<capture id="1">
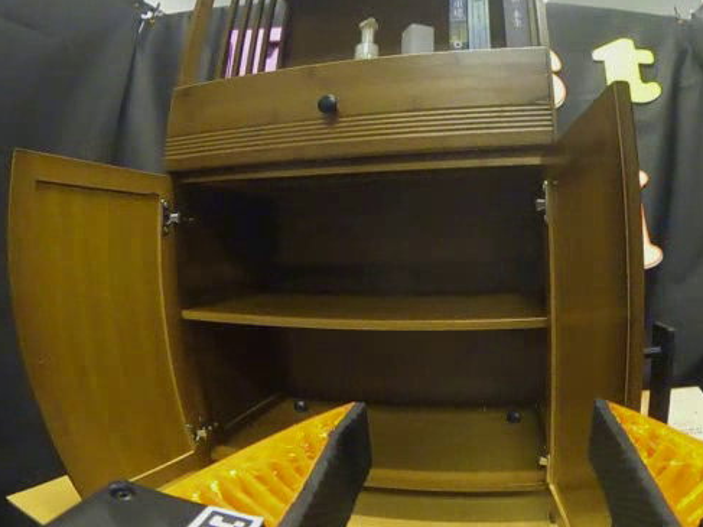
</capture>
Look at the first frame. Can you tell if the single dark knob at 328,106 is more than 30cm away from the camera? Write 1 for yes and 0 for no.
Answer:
1
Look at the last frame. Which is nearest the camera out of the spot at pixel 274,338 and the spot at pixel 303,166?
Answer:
The spot at pixel 303,166.
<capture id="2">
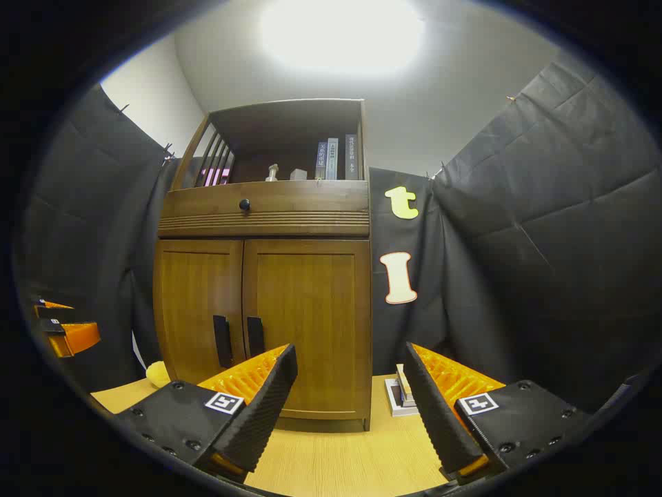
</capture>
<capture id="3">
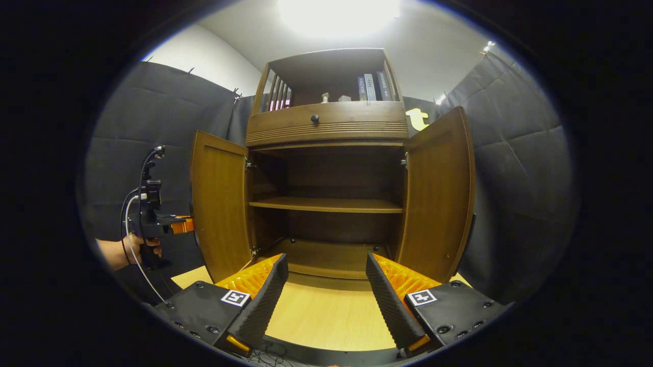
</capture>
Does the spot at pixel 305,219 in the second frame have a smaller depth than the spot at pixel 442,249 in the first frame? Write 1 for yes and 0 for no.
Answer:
1
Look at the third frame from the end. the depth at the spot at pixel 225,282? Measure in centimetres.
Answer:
80.6cm.
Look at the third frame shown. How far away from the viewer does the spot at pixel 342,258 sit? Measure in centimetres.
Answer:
64.5cm.
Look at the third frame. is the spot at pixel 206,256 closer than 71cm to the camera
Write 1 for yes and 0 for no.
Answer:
1
